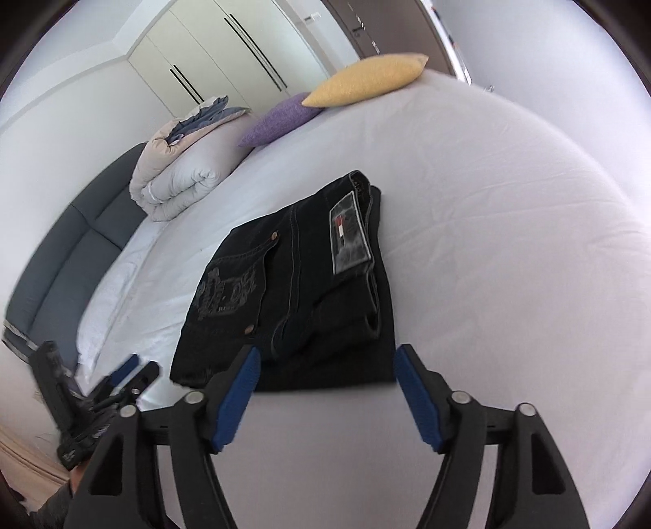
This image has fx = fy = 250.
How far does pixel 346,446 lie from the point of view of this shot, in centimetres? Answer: 14.7 cm
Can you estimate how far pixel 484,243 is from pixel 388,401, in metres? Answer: 0.155 m
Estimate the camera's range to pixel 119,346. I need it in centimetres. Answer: 63.9 cm
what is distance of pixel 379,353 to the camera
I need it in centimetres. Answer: 16.9 cm
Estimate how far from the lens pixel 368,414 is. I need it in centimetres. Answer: 15.6 cm
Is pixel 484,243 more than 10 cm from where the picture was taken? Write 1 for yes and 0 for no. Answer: 1
